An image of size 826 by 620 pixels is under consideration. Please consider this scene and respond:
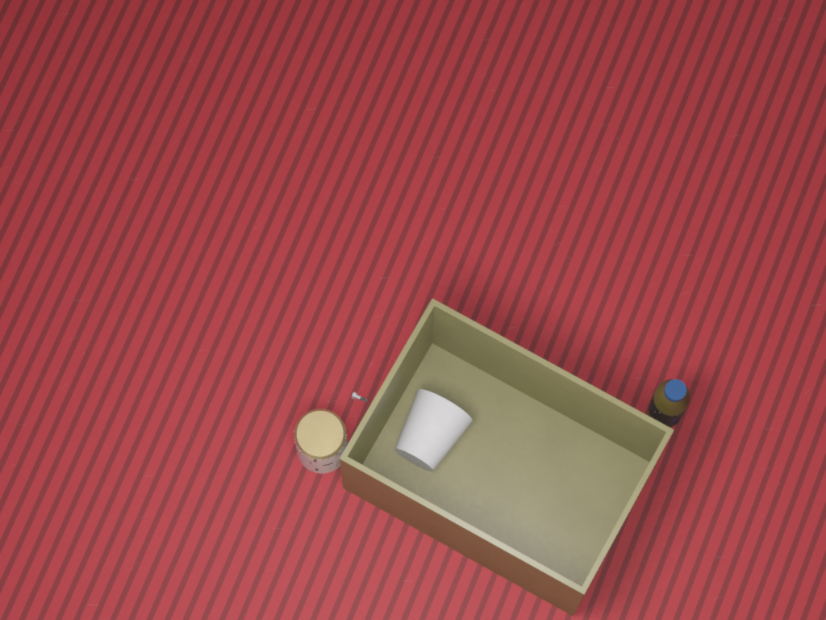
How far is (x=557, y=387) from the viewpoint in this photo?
350.4 centimetres

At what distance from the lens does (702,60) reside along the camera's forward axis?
3778 mm

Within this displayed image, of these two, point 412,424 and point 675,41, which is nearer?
point 412,424

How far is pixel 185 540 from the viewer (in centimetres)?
358.7

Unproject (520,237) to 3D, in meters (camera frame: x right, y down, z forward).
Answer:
(0.161, -0.108, 3.705)

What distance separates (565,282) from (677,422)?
267 millimetres

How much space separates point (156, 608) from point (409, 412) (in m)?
0.458

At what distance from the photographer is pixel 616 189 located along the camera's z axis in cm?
372.5

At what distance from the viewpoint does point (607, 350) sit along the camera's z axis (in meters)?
3.662

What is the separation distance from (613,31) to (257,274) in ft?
2.170

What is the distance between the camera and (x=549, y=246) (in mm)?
3702

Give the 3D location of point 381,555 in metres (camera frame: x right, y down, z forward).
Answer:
(-0.045, 0.353, 3.583)

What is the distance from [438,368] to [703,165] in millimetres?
509

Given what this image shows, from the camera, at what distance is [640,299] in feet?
12.082

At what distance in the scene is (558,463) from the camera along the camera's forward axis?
11.862ft

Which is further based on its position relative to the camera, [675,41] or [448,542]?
[675,41]
